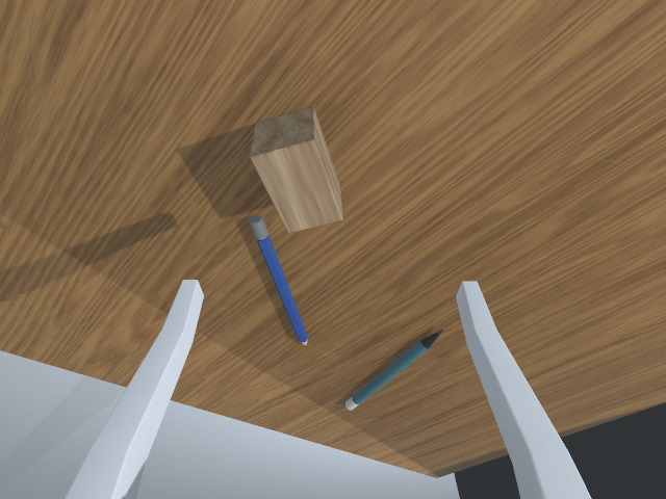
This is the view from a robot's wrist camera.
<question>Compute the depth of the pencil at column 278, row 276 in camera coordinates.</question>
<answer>Relative to the camera, the pencil at column 278, row 276 sits at a depth of 10.6 inches.</answer>
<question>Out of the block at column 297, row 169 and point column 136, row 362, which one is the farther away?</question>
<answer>Between the block at column 297, row 169 and point column 136, row 362, the object deeper in the scene is point column 136, row 362.</answer>
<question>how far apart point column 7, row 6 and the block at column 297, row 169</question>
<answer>Straight-line distance, point column 7, row 6 to the block at column 297, row 169: 5.0 inches.</answer>
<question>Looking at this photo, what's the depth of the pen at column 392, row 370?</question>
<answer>As far as I can tell, the pen at column 392, row 370 is 14.3 inches from the camera.</answer>
